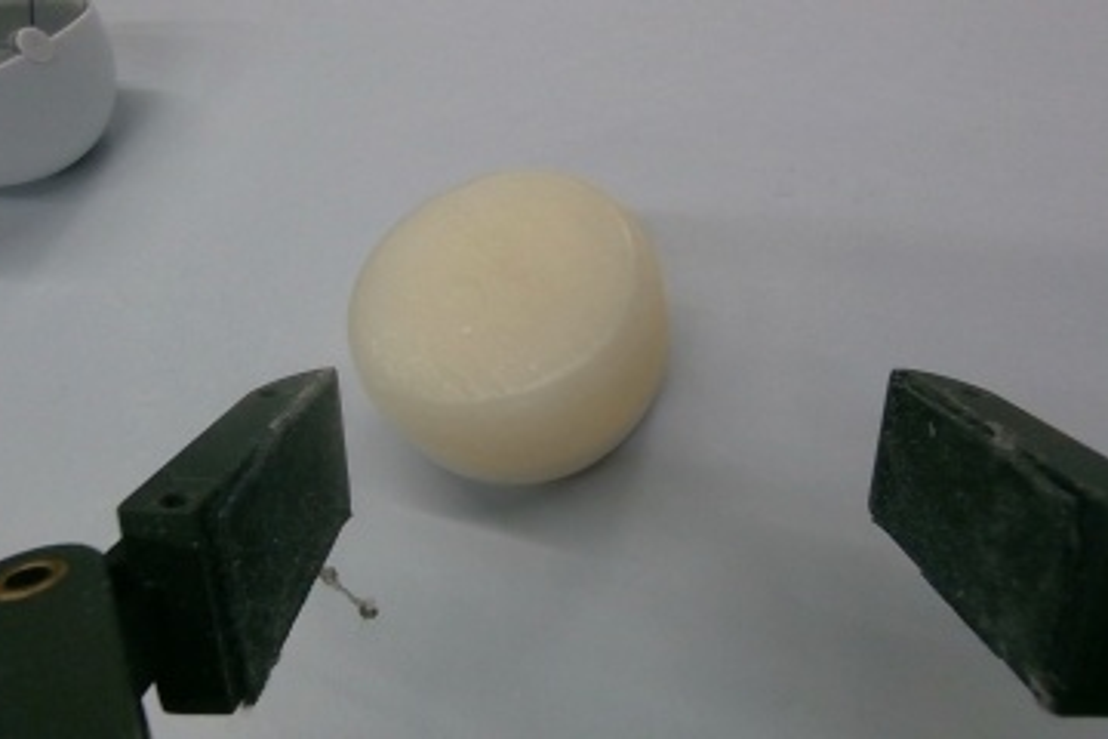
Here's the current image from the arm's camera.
> The soap is fixed. To meet it, should the dish @ (1, 81) go farther from the camera or closer to the camera? Reply with one of those two words.
closer
> Identify the direction, left or right, in which the dish @ (1, 81) must move to be horizontally centred in the picture.
right
> Getting the soap to the dish @ (1, 81) means moving it which way on screen, right or left?
left
> From what you can see, is the soap too wide to fit between fingers opened to 3 cm?
yes
> Picture-wise, does getting the dish @ (1, 81) to the soap require moving it down or up?
down
